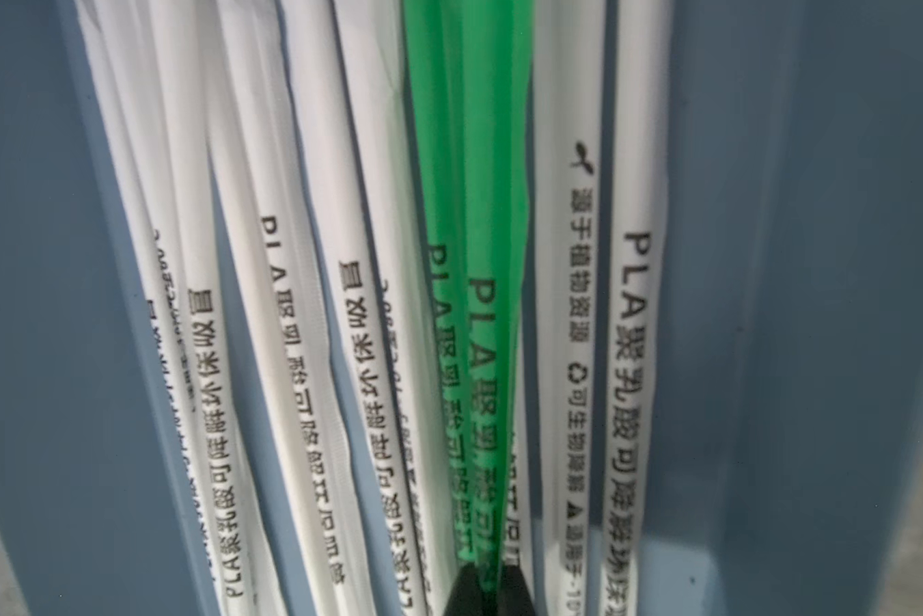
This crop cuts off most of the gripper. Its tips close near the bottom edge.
[request] Identify whether the end effector should move up or down in the wrist image to point at the shallow blue-grey plastic storage box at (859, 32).
[reply] up
[request] How far from the camera would you say the shallow blue-grey plastic storage box is?
[reply] 0.069 m
[request] How far to the side of the end effector does the shallow blue-grey plastic storage box lie?
[reply] 0.052 m right
